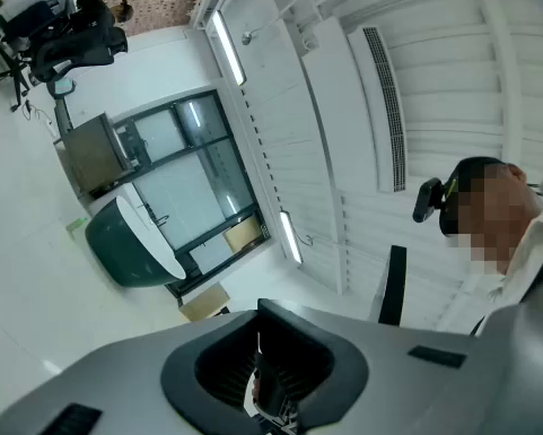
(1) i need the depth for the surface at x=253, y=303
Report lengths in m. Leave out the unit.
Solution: 3.516
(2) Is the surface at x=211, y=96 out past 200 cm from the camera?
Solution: Yep.
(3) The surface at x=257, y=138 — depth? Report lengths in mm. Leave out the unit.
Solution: 3009
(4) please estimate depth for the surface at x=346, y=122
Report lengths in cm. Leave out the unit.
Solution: 136.6
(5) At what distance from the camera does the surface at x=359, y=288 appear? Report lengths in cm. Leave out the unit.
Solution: 288.8
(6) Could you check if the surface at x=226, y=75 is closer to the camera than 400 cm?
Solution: Yep.
